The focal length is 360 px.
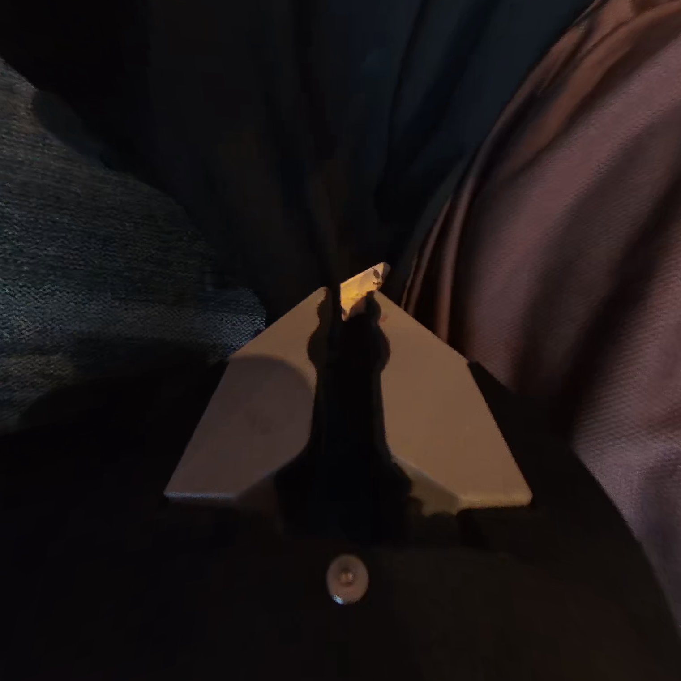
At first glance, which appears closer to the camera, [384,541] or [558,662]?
[558,662]

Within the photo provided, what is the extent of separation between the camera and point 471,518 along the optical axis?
6.2cm

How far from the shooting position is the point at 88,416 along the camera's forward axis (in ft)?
0.68

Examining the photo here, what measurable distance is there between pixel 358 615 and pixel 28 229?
2.542 feet

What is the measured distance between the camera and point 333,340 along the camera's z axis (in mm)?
131

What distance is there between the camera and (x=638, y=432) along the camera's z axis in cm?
9.2

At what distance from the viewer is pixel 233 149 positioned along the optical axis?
13.4cm

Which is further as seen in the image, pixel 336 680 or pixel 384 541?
pixel 384 541

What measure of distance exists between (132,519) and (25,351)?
74.1cm

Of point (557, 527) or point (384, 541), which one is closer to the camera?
point (557, 527)

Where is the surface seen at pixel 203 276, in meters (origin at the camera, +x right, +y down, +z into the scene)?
(-0.263, -0.127, 0.698)

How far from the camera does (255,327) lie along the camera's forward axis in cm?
75.4

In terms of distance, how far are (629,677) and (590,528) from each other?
20 mm

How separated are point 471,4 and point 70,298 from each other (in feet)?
2.36

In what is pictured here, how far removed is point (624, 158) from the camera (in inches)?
4.16

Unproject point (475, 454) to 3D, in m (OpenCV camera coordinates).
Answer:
(0.027, 0.022, 0.072)

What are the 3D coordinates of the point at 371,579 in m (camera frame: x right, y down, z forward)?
(0.004, 0.032, 0.050)

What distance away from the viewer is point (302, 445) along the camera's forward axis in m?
0.07

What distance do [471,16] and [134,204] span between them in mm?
678

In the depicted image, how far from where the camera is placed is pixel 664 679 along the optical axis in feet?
0.15

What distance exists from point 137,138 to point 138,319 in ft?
1.97
